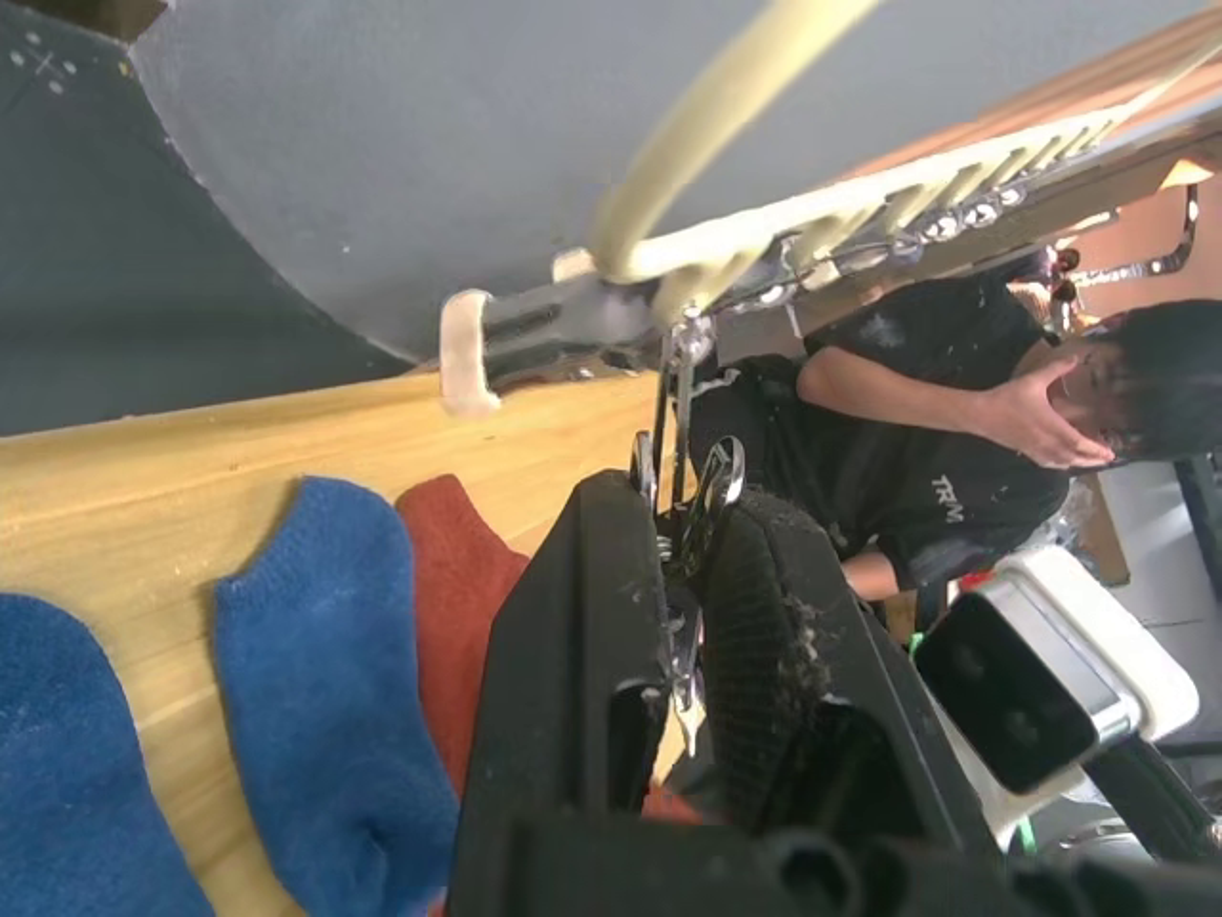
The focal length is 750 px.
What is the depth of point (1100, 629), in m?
0.155
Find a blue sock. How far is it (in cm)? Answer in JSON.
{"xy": [350, 797], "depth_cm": 27.3}
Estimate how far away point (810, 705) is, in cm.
6.3
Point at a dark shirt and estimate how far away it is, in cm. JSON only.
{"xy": [944, 501], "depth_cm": 103.6}
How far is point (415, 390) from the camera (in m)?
0.361
